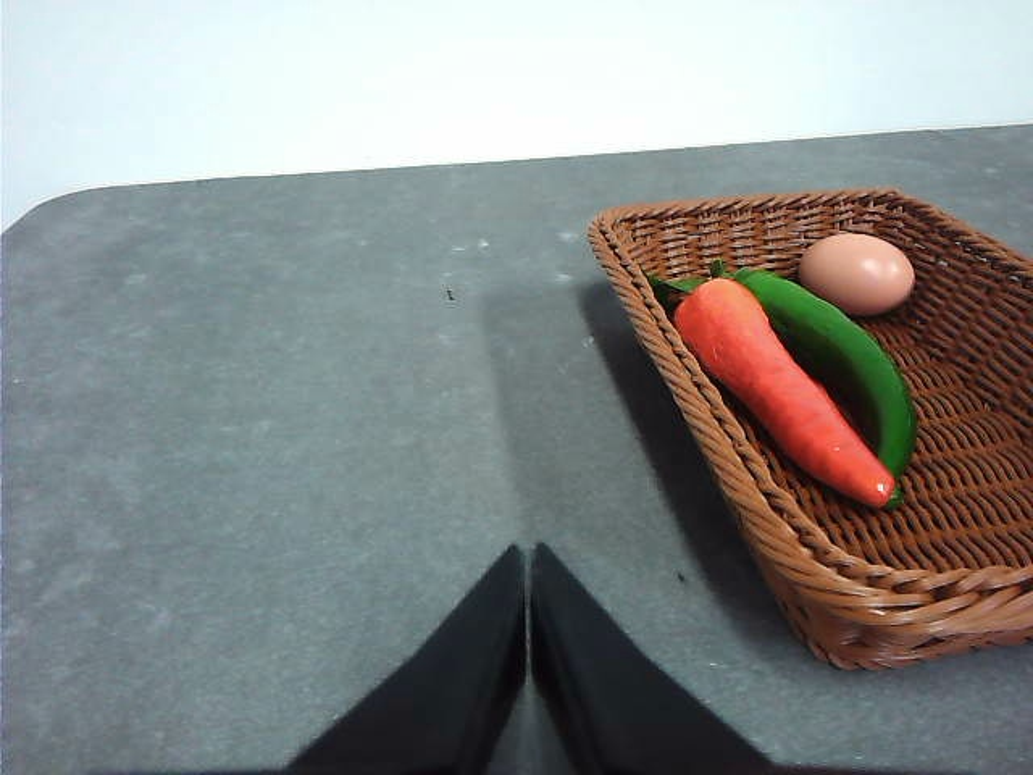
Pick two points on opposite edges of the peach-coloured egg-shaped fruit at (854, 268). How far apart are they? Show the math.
Real size: about 5.6 cm
Edge pixels: (814, 243), (904, 300)
Size in pixels = sqrt((904 - 814)^2 + (300 - 243)^2) = 107 px
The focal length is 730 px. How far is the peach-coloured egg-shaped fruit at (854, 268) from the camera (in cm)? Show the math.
Depth = focal length * real size / size in pixels = 730 * 5.6 / 107 = 38.2 cm
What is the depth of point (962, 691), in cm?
23.5
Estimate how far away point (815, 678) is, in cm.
24.1
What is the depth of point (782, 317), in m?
0.364
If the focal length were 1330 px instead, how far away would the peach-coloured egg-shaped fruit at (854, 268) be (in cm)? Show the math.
Depth = focal length * real size / size in pixels = 1330 * 5.6 / 107 = 69.6 cm
